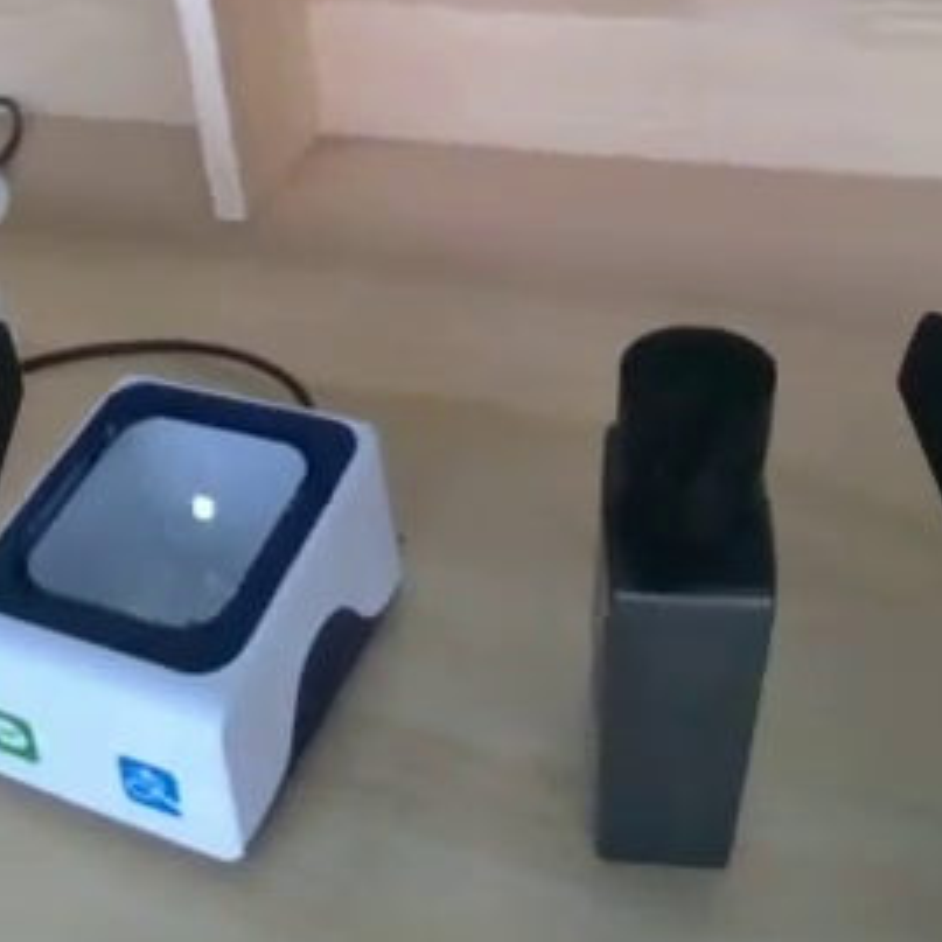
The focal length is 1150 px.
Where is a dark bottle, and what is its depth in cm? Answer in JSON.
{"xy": [684, 695], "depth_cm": 22.3}
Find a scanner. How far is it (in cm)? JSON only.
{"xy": [187, 611], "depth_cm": 26.5}
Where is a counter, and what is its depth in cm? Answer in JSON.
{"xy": [442, 915], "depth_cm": 26.2}
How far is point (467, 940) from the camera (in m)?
0.258
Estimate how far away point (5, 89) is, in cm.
65.3
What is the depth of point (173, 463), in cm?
29.8
